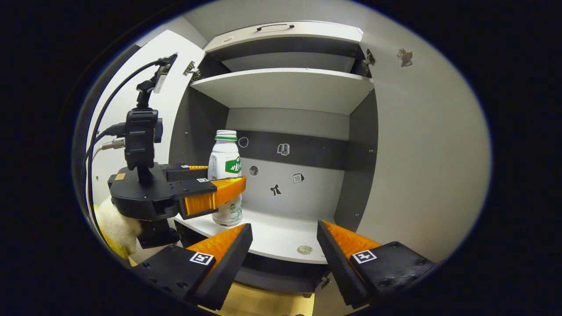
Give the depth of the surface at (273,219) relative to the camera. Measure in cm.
Its depth is about 42.0 centimetres.
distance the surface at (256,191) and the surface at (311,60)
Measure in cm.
My estimate is 57.1 centimetres.
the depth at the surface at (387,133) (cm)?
It's roughly 17.4 centimetres from the lens.
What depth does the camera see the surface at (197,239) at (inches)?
Around 15.5 inches.
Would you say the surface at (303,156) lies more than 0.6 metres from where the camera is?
No.
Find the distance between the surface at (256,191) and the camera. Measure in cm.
Somewhere near 50.8 centimetres.
